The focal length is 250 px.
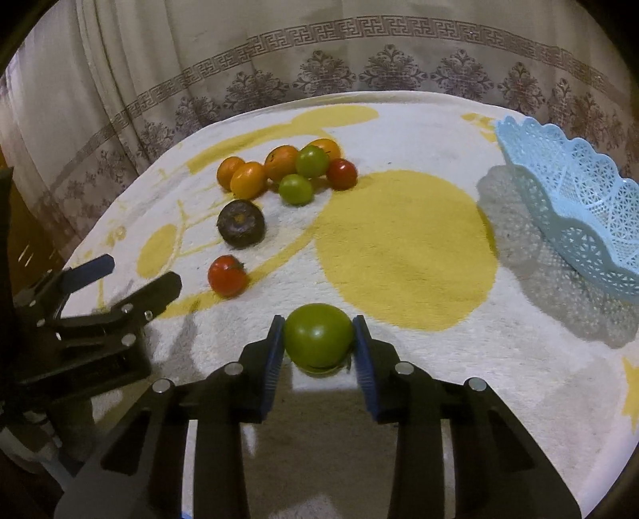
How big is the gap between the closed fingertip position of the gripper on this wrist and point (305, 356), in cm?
2.2

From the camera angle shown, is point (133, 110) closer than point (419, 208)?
No

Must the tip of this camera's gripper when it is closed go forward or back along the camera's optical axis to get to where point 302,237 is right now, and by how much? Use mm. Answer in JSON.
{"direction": "forward", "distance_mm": 64}

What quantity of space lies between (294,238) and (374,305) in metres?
0.087

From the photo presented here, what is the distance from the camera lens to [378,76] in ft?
1.317

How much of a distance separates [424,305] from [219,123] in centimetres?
54.6

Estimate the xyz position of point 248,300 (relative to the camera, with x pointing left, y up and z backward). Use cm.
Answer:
(4.7, -2.7, -16.5)

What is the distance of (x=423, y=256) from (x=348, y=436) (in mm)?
120

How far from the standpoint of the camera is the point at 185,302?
0.577 feet

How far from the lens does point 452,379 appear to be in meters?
0.102

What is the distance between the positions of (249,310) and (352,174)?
14.6cm

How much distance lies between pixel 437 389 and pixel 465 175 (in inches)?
8.19

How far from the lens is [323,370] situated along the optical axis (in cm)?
11.7

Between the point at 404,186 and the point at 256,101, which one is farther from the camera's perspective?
the point at 256,101

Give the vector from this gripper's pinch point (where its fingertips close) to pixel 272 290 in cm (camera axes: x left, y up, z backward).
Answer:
(3.1, 1.6, -3.7)

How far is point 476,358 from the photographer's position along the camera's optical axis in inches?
4.05

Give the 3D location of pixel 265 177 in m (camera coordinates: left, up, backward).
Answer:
(0.052, 0.084, -0.234)

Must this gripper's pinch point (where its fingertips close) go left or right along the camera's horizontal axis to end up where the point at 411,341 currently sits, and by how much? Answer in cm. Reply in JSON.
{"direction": "right", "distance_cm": 5.1}

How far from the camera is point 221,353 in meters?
0.143

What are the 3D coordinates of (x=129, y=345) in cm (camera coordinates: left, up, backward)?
(8.0, -3.6, -7.8)

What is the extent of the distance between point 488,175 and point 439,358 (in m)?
0.186

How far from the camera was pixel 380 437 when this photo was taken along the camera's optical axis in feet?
0.313

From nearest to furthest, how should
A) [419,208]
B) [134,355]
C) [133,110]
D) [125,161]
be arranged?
[134,355]
[419,208]
[133,110]
[125,161]

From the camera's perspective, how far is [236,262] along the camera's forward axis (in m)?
0.164

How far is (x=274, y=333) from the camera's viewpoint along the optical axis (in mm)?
107

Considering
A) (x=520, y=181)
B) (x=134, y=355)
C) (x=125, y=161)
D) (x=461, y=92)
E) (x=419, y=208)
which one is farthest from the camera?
(x=125, y=161)

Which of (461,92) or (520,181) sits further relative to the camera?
(461,92)
